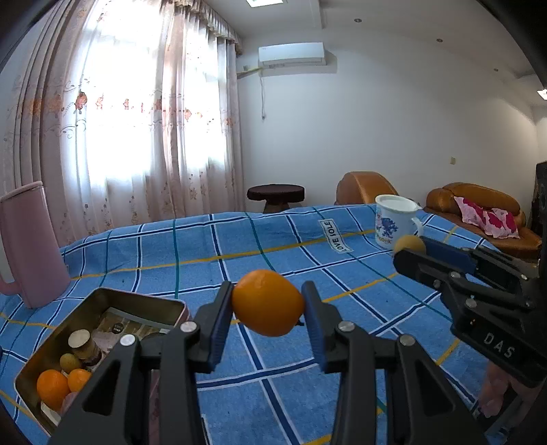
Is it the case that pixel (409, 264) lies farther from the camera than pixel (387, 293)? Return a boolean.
false
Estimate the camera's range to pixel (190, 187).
1.623 m
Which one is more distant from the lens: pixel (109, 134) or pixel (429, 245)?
pixel (109, 134)
